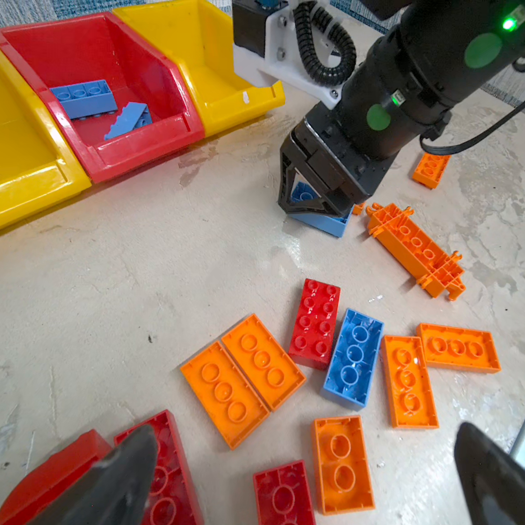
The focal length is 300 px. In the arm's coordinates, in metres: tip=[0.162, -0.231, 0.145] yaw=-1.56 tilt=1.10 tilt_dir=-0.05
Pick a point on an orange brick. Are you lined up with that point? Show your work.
Orange brick: pixel (235, 408)
Spot straight below the gripper: (278, 469)
Error right in the image ≈ -0.031 m
Error up in the image ≈ 0.034 m
Image right, in the arm's axes = (cos(yaw), sin(yaw)) = (cos(-1.56), sin(-1.56)) = (0.011, -1.000)
Image up, in the arm's axes = (-sin(yaw), cos(yaw)) = (1.000, 0.011)
Move = error right × image right + error up × image up = -0.031 × (0.011, -1.000) + 0.034 × (1.000, 0.011) = (0.034, 0.031) m
Target = tip + move = (0.162, -0.231) + (0.034, 0.031) = (0.196, -0.200) m
Distance to move = √(0.034² + 0.031²) = 0.046 m
Lined up (within 0.02 m)? 0.046 ≥ 0.02, so no
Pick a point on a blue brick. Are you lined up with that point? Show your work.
Blue brick: pixel (355, 351)
Spot straight below the gripper: (278, 469)
Error right in the image ≈ 0.057 m
Error up in the image ≈ 0.072 m
Image right, in the arm's axes = (cos(yaw), sin(yaw)) = (cos(-1.56), sin(-1.56)) = (0.011, -1.000)
Image up, in the arm's axes = (-sin(yaw), cos(yaw)) = (1.000, 0.011)
Move = error right × image right + error up × image up = 0.057 × (0.011, -1.000) + 0.072 × (1.000, 0.011) = (0.073, -0.056) m
Target = tip + move = (0.162, -0.231) + (0.073, -0.056) = (0.235, -0.287) m
Distance to move = √(0.073² + (-0.056)²) = 0.092 m
Lined up (within 0.02 m)? 0.092 ≥ 0.02, so no
